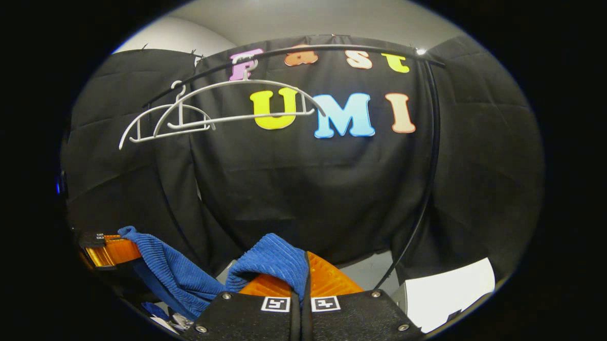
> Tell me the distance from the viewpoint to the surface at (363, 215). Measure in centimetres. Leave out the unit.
99.2
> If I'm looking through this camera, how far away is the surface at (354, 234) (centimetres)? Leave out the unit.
103.5
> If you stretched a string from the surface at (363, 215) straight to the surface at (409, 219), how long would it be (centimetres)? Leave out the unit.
39.5
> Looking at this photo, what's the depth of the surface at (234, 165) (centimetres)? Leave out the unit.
94.2
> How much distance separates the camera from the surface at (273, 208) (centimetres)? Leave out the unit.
96.3
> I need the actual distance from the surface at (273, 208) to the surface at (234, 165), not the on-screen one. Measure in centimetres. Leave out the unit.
38.2
